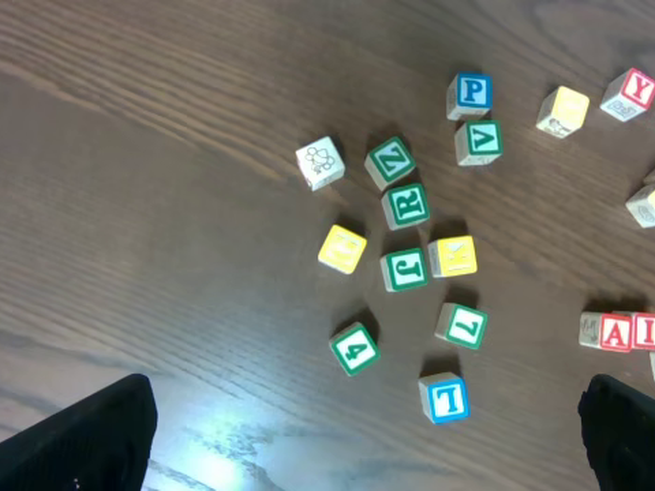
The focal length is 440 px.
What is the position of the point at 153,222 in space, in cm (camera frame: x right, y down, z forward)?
(-14.2, -1.9, 37.8)

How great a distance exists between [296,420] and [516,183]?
0.926 feet

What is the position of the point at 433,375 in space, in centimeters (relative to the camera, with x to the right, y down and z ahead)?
(8.9, 10.9, 36.5)

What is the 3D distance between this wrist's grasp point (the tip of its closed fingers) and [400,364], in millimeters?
291

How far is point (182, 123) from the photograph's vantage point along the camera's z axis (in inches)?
15.23

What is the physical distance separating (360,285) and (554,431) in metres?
0.213

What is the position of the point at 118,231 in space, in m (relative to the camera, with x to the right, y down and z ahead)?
(-0.170, -0.012, 0.377)

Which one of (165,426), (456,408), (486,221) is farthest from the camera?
(486,221)

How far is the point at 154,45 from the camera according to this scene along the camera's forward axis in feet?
1.289

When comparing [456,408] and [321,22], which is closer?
[456,408]

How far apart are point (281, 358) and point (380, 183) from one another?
16.7cm

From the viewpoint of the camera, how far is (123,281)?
14.67 inches

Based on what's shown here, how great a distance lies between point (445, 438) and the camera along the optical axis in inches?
14.45

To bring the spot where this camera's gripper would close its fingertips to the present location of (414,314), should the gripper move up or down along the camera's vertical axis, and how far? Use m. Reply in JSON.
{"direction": "down", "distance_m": 0.025}

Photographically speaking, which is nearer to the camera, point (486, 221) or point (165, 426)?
point (165, 426)

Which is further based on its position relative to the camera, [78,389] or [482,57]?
[482,57]

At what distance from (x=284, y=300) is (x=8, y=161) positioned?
0.250 meters

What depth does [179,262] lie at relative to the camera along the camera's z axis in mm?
375

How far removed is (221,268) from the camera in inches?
14.80

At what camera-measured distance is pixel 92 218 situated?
37.7 cm

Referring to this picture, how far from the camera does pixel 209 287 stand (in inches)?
14.73

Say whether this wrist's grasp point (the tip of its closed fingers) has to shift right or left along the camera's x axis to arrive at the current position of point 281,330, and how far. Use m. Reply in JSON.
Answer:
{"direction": "left", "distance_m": 0.044}

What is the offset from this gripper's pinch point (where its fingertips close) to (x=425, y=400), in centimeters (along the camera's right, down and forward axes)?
(7.2, 9.1, 25.6)

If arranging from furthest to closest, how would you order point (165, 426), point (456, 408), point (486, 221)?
point (486, 221)
point (165, 426)
point (456, 408)

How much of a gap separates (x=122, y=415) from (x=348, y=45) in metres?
0.381

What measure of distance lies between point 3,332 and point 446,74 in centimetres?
42.9

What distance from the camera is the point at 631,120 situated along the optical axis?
0.401 meters
